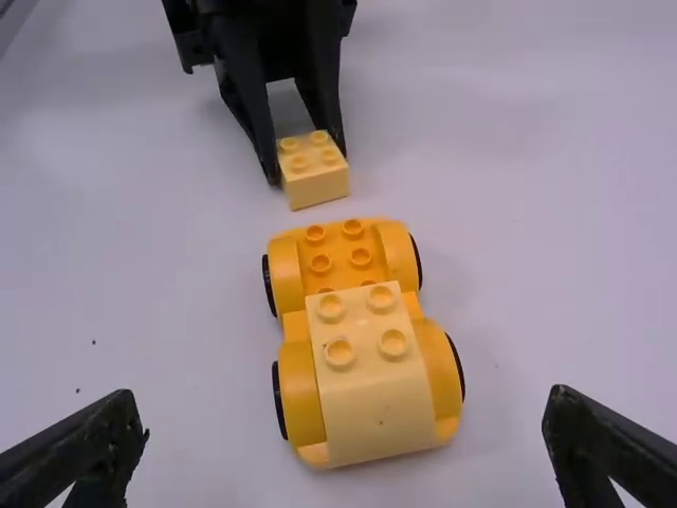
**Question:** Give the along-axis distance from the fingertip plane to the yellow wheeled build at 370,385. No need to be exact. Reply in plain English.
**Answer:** In the pointing direction, the distance still to close between the jaws and the yellow wheeled build at 370,385 is 0.02 m.

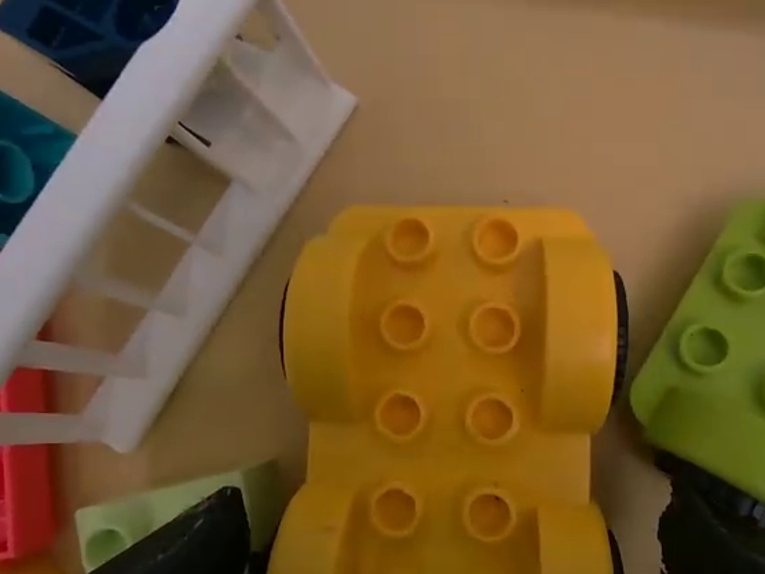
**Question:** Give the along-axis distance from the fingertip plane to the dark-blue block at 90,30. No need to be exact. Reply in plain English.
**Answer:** In the pointing direction, the distance still to close between the jaws and the dark-blue block at 90,30 is 0.05 m.

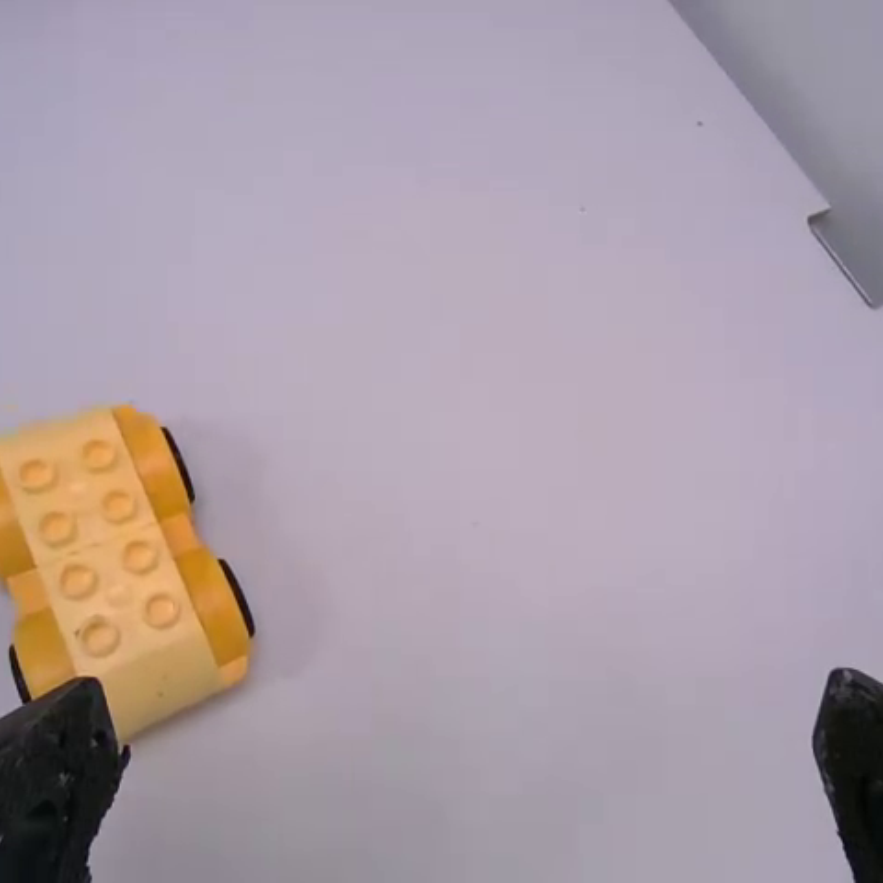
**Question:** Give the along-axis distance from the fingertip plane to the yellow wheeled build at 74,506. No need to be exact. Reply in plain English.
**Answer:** In the pointing direction, the distance still to close between the jaws and the yellow wheeled build at 74,506 is 0.09 m.

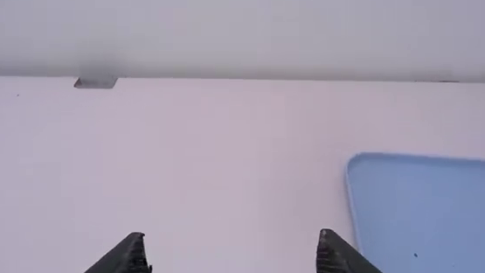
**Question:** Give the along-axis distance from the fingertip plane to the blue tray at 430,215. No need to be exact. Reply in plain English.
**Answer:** In the pointing direction, the distance still to close between the jaws and the blue tray at 430,215 is 0.21 m.

